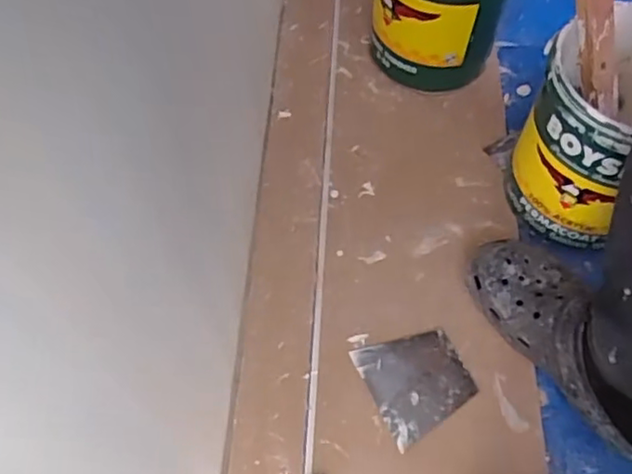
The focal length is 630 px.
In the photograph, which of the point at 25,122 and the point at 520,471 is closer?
the point at 520,471

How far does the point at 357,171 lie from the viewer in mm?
766

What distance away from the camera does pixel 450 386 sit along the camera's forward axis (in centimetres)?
62.4

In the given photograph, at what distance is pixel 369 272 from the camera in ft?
2.28

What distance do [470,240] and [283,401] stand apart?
0.28 metres

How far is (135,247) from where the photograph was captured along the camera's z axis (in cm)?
75.7

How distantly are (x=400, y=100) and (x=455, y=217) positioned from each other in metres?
0.19

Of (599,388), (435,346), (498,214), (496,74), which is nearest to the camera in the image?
(599,388)

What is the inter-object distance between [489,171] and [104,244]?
1.528ft

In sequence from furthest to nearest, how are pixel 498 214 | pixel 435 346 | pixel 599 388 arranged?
pixel 498 214 > pixel 435 346 > pixel 599 388

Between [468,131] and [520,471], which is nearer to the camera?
[520,471]

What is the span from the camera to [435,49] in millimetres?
761

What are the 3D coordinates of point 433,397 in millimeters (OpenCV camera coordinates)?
(115, 157, 620)

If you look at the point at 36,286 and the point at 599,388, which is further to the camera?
the point at 36,286

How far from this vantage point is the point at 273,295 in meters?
0.69

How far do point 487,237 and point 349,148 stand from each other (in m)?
0.20

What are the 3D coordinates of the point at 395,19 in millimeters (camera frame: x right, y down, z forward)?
(95, -260, 754)

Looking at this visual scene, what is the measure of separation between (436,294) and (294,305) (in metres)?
0.15

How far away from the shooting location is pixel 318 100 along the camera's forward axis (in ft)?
2.77

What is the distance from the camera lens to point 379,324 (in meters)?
0.66

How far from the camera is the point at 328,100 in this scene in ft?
2.71

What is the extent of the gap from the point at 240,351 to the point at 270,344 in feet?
0.11

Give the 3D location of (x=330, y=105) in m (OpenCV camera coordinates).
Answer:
(0.019, -0.170, 0.815)
